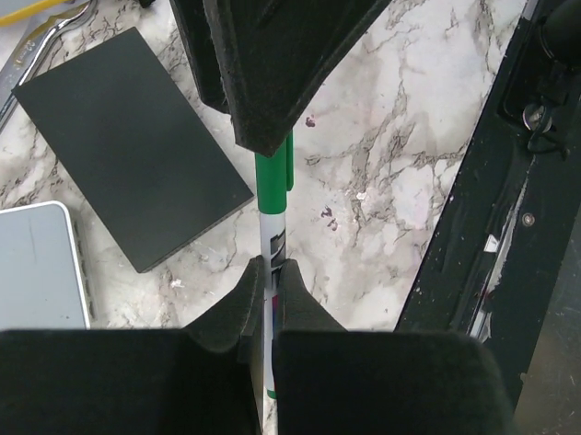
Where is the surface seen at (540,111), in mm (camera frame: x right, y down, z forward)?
(240, -101, 342)

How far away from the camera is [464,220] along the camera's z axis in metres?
0.321

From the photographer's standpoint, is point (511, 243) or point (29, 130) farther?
point (511, 243)

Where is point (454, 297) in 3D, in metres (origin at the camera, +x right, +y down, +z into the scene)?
(0.142, 0.069, 0.310)

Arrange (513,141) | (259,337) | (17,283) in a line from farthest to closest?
1. (513,141)
2. (17,283)
3. (259,337)

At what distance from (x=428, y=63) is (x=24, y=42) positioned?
0.341 m

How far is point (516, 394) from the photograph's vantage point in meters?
0.305

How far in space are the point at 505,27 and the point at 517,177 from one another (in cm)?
15.4

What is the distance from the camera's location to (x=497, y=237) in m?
0.323

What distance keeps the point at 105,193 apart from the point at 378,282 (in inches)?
8.76

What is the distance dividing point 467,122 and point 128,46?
296mm

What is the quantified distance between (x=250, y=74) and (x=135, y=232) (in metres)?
0.194

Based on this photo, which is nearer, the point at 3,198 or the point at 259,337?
the point at 259,337

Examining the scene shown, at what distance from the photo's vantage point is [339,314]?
0.294 m

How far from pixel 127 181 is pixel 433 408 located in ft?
0.868

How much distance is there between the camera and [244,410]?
67 mm

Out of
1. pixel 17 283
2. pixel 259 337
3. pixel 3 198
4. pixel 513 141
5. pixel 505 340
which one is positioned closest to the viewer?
pixel 259 337

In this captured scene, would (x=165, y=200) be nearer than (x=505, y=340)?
Yes

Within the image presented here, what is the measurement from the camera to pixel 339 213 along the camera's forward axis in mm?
305

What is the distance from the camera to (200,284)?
281mm

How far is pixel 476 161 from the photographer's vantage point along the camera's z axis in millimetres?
330

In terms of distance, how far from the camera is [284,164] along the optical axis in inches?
5.01

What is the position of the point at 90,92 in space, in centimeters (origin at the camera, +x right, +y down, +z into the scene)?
(-14.5, -9.1, 26.2)
